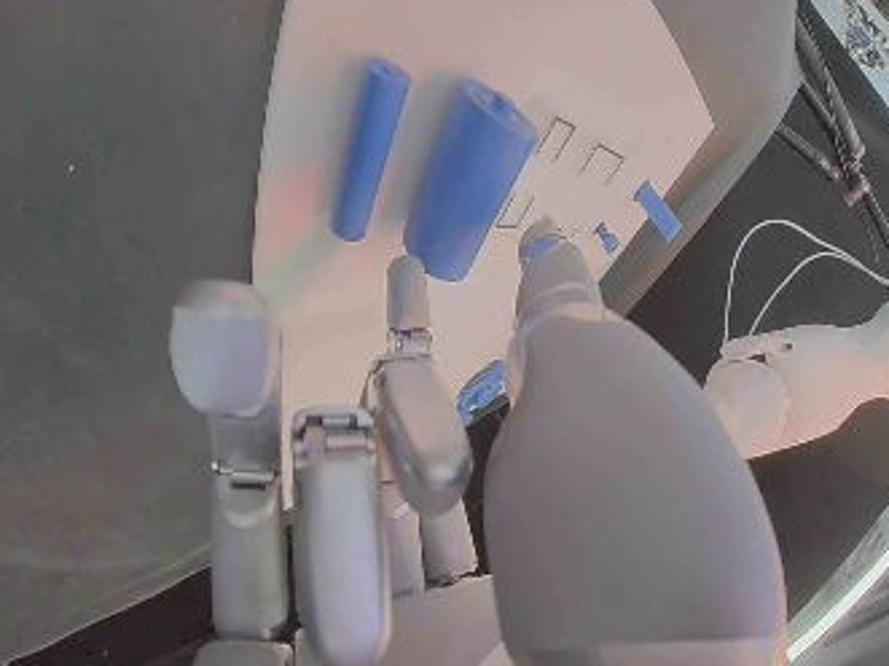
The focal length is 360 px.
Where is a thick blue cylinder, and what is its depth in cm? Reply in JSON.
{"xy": [482, 143], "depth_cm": 11.1}
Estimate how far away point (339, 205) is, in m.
0.110
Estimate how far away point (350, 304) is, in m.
0.165
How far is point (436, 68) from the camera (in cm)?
10.4
